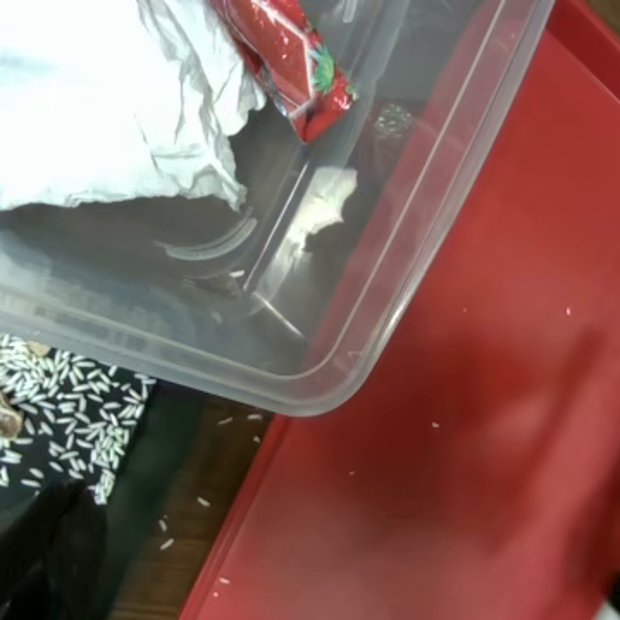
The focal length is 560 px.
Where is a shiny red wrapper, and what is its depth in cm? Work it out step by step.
Position in the image: (286, 61)
Edges: (257, 73), (318, 33)
Apparent size = √((318 - 257)² + (73 - 33)²) = 73 px
Actual size ≈ 2.8 cm
Distance from the camera = focal length · actual size / apparent size = 560 · 2.8 / 73 = 21.5 cm
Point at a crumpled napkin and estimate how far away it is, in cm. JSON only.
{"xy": [11, 86], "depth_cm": 16.7}
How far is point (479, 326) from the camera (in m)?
0.303
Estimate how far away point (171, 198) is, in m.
0.215
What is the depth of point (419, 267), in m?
0.157
